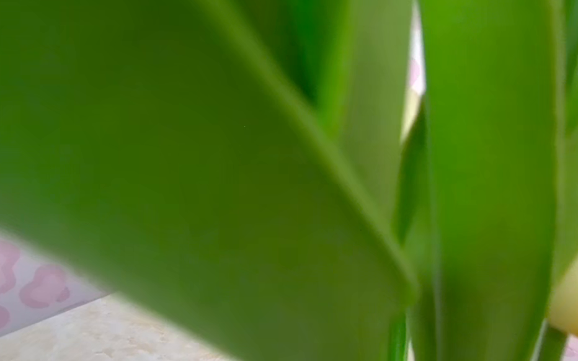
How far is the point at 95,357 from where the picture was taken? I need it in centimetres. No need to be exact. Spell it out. fifty-five centimetres
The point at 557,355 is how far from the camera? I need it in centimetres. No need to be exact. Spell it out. eight centimetres
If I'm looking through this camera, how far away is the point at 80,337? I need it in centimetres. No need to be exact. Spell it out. fifty-nine centimetres
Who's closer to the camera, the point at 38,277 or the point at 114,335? the point at 114,335
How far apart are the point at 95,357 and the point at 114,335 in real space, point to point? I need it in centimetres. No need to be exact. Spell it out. four centimetres
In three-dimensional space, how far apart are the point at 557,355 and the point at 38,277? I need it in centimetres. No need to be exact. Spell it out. seventy-seven centimetres
